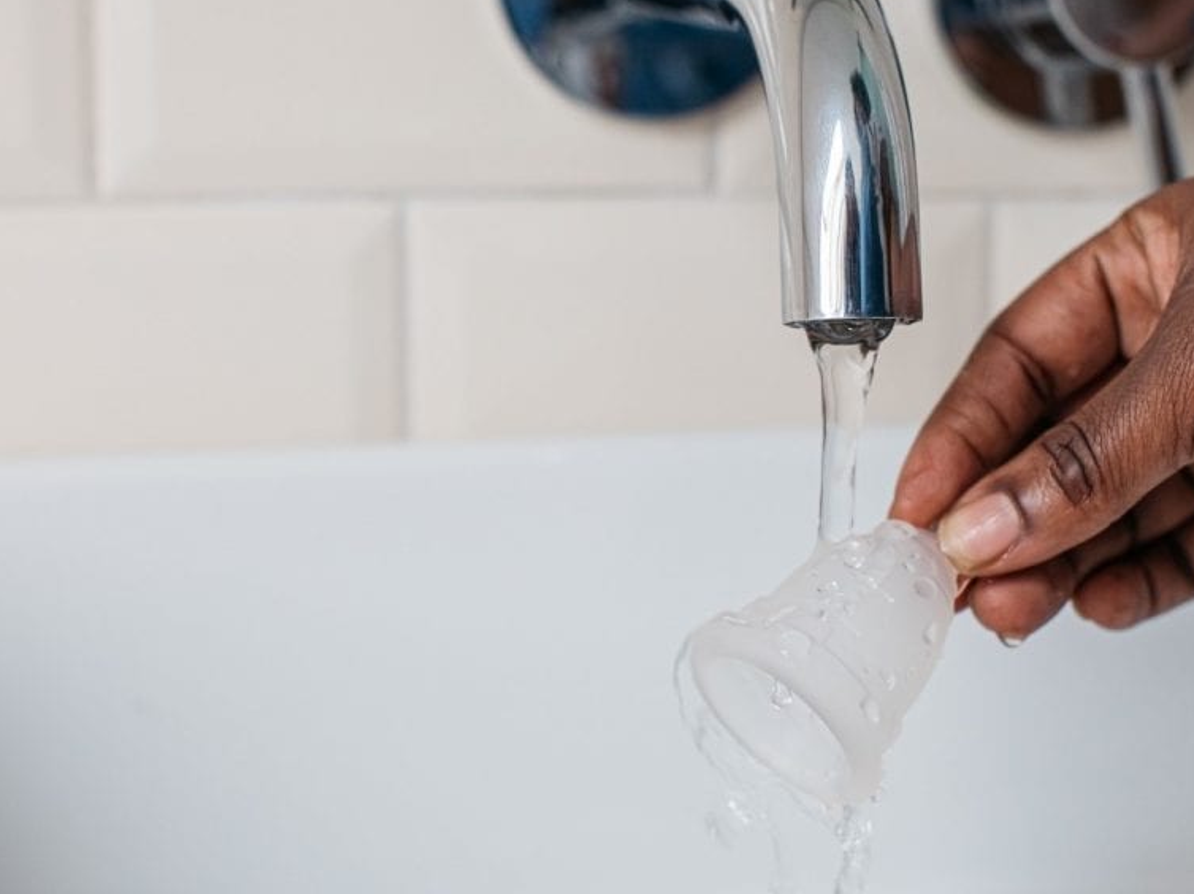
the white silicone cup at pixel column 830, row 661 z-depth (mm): 513
